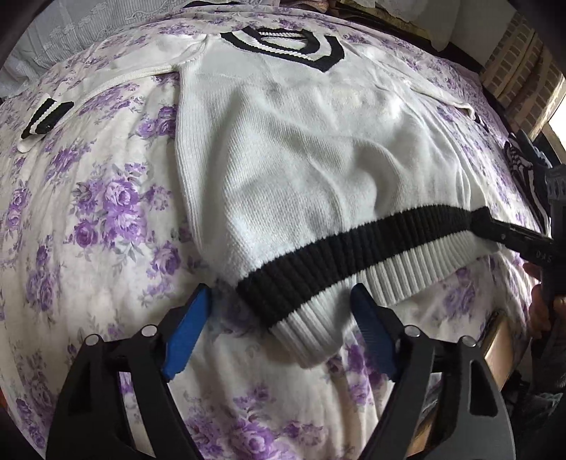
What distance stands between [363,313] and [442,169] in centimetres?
16.0

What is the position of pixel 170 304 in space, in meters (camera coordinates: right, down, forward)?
(-0.056, 0.037, 0.097)

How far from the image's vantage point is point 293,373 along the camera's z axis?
0.293ft

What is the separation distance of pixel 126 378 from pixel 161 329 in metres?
0.05

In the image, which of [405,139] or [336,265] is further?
[405,139]

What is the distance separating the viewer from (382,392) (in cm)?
8.5

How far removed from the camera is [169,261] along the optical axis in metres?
0.11

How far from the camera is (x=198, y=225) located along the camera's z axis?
0.11 metres

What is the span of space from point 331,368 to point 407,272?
2.66 inches

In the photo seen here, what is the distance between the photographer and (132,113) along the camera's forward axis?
14.6cm

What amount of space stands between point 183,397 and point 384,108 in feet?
0.98

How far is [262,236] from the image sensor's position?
107mm

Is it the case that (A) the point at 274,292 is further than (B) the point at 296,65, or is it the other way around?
(B) the point at 296,65

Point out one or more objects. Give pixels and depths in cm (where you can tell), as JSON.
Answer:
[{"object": "white knit sweater", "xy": [300, 159], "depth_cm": 14.1}, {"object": "dark striped garment", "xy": [523, 170]}, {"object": "purple-flowered bedspread", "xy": [88, 211]}, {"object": "black-and-white ribbed hem", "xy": [354, 254], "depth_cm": 10.9}, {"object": "brick wall", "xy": [512, 53]}]

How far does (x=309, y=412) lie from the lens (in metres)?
0.08

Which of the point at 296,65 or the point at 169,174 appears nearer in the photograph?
the point at 169,174

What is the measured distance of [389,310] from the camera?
8.1 centimetres

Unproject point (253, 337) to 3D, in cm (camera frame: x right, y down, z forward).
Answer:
(-1.3, 5.1, 9.6)
